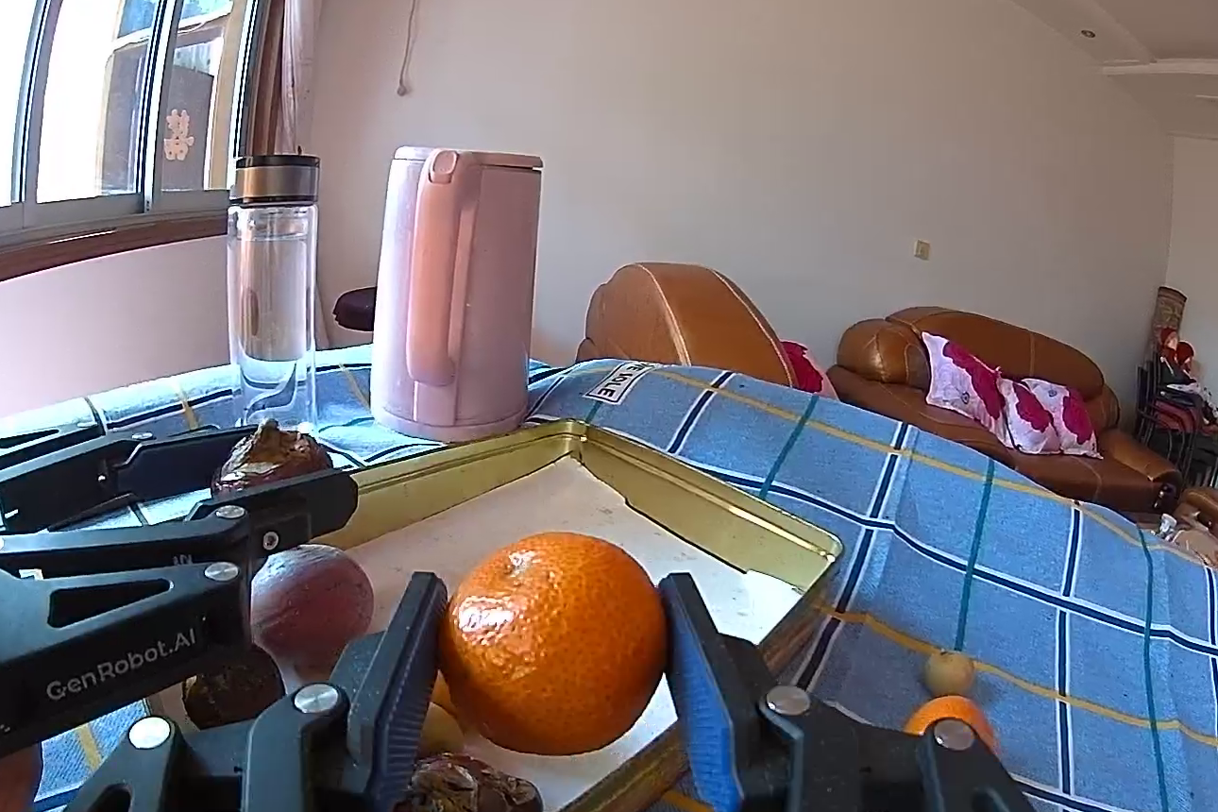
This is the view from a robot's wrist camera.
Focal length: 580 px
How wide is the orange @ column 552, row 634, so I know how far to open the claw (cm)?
4.1

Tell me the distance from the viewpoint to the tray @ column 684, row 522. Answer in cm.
33.1

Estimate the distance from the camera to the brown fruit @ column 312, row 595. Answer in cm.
19.5

